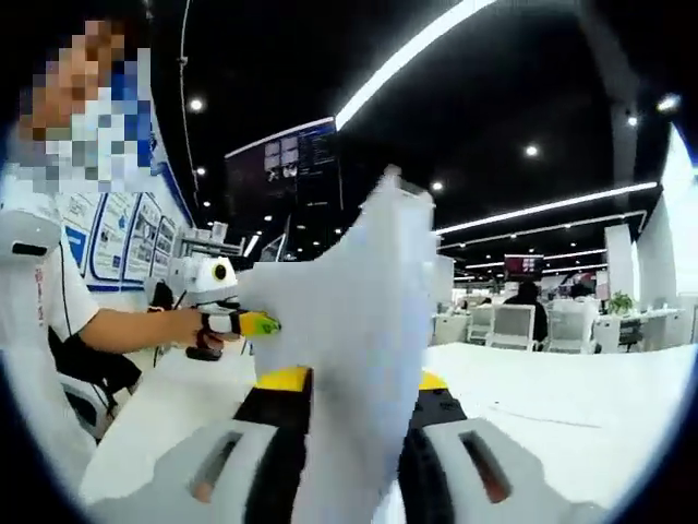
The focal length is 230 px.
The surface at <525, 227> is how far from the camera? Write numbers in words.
Fourteen feet.
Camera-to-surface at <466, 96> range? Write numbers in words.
Six feet.
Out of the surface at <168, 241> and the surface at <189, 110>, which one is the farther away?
The surface at <168, 241>.
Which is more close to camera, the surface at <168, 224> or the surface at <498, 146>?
The surface at <498, 146>.
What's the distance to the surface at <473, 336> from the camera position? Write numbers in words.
Ten feet.
